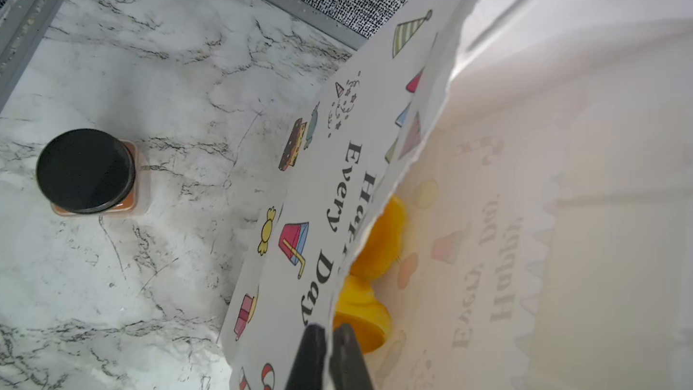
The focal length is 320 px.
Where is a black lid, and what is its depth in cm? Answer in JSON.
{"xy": [86, 168], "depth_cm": 17.1}
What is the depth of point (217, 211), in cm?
29.2
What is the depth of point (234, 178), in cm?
30.2
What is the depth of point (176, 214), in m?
0.28
